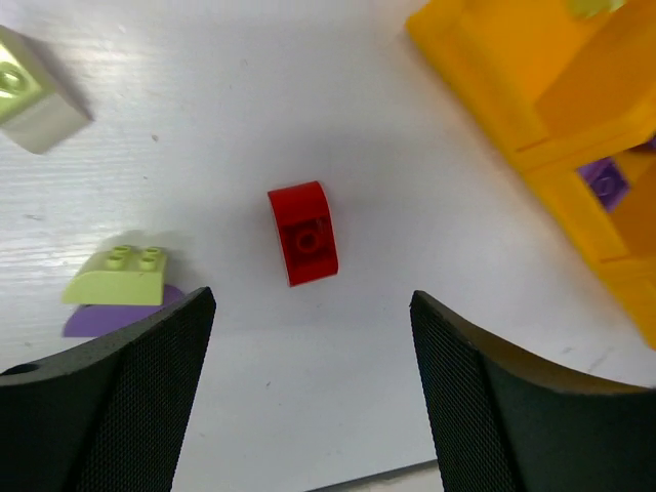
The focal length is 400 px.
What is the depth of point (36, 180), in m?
0.21
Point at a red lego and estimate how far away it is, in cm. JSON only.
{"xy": [301, 212], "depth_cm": 23.3}
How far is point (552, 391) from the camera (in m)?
0.06
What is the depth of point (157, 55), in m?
0.21
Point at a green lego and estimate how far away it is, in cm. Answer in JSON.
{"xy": [124, 276], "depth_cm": 20.6}
